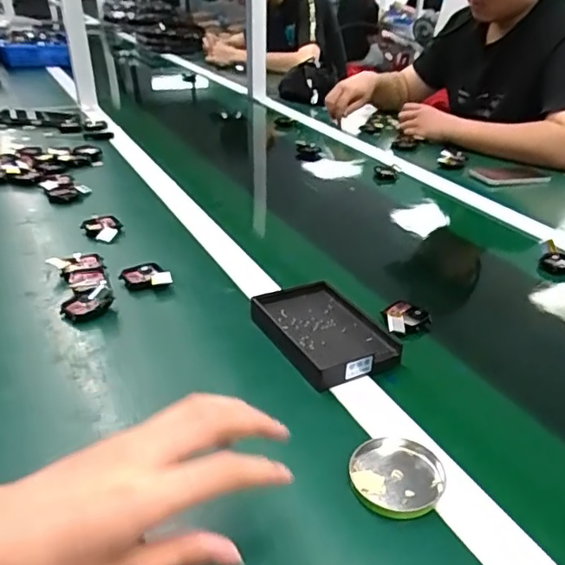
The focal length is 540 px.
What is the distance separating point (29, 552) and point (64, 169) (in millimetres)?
771

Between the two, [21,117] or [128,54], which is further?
[128,54]

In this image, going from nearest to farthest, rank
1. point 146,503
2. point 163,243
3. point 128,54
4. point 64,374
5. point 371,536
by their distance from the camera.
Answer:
1. point 146,503
2. point 371,536
3. point 64,374
4. point 163,243
5. point 128,54

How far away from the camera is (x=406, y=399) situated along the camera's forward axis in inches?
19.24

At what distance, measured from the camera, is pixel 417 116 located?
1192 millimetres

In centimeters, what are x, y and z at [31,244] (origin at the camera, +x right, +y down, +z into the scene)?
(-30.5, -4.4, 69.3)

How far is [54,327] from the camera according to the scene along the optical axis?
53.4 centimetres

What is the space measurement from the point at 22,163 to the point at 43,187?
0.087 metres

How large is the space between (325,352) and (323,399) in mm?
47

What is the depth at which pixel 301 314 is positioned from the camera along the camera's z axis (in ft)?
1.729

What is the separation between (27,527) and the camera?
249 mm

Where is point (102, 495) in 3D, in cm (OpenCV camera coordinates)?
(-8.4, 9.9, 25.0)

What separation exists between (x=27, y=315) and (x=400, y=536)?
1.355 ft

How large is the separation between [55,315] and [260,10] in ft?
3.729

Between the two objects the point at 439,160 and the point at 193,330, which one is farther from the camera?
the point at 439,160

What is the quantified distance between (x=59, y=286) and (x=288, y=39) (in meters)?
1.770

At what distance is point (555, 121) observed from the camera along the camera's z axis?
1.062 metres

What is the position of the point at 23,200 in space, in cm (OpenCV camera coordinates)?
(-37.7, -11.7, 83.7)

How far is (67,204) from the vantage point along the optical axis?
2.658ft

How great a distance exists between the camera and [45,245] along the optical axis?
688 mm

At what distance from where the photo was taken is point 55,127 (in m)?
1.139

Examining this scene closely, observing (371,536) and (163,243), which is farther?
(163,243)

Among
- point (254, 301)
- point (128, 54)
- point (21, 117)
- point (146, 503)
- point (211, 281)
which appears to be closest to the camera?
point (146, 503)
